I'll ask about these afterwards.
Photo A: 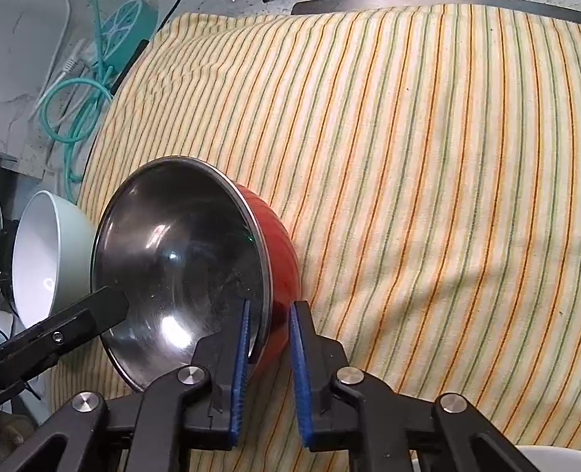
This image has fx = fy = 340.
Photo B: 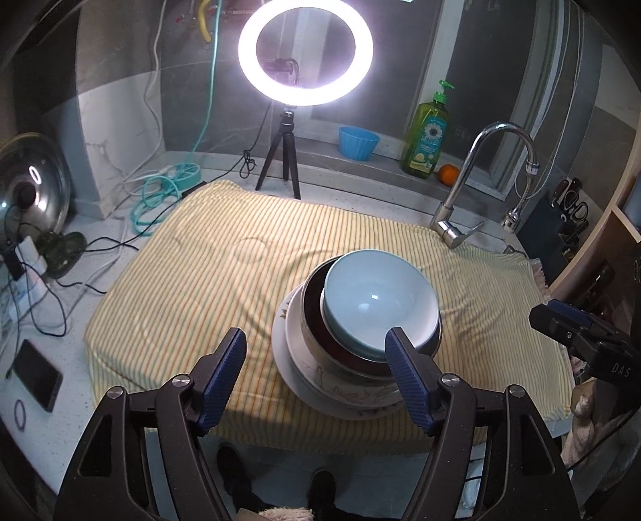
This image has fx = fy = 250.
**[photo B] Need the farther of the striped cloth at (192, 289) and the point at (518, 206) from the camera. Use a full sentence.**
Looking at the striped cloth at (192, 289) and the point at (518, 206), the one further back is the point at (518, 206).

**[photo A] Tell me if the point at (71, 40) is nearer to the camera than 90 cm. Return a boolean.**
true

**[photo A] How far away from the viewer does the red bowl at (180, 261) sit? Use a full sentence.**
The depth of the red bowl at (180, 261) is 17.4 cm.

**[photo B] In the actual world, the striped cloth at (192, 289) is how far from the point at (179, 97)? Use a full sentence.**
The estimated distance from the point at (179, 97) to the striped cloth at (192, 289) is 57.2 cm.

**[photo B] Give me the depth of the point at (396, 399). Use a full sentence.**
In camera coordinates, the point at (396, 399) has a depth of 21.8 cm.

